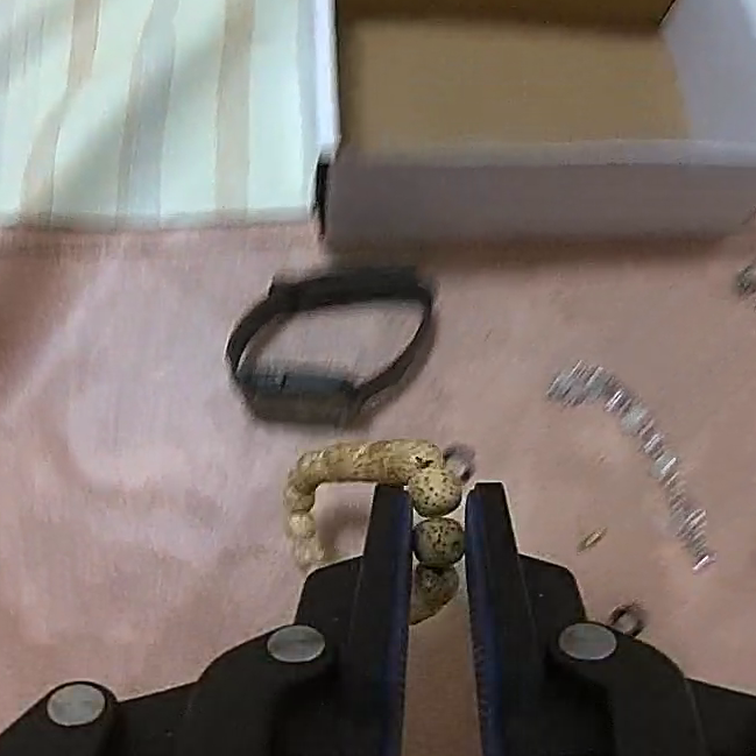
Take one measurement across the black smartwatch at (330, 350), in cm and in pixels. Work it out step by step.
Actual span ≈ 5.4 cm
Edges: (330, 271), (330, 424)
Span in pixels = 424 - 271 = 153 px
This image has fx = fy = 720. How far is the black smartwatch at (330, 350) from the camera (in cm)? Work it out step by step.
Depth = focal length * actual span / span in pixels = 720 * 5.4 / 153 = 25.4 cm
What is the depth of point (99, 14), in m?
0.281
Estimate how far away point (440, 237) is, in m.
0.273
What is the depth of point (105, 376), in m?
0.240
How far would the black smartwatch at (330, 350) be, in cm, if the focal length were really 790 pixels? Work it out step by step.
Depth = focal length * actual span / span in pixels = 790 * 5.4 / 153 = 27.9 cm
